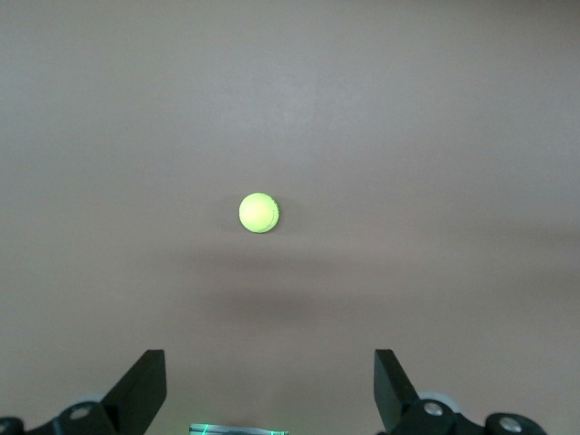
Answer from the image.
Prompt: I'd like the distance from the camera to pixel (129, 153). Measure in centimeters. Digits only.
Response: 60.3

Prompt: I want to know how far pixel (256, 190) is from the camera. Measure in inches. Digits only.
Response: 24.0

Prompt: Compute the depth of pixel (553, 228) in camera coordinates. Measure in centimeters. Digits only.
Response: 61.6

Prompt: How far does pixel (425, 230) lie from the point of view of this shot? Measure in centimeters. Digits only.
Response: 61.8

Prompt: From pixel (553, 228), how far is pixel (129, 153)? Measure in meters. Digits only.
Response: 0.751

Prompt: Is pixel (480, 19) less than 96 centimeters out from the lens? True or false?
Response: True.

